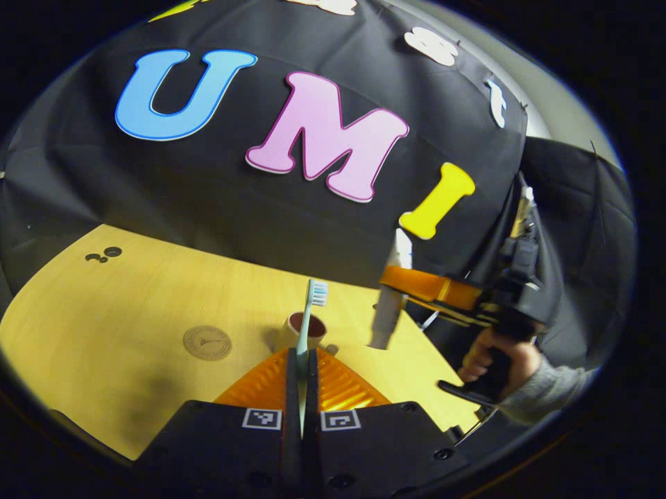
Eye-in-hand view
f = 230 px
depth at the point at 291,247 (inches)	26.2
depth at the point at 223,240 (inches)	23.0
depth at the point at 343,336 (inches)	21.5
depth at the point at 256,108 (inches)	15.3
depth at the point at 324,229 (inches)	25.8
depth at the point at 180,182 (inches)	17.3
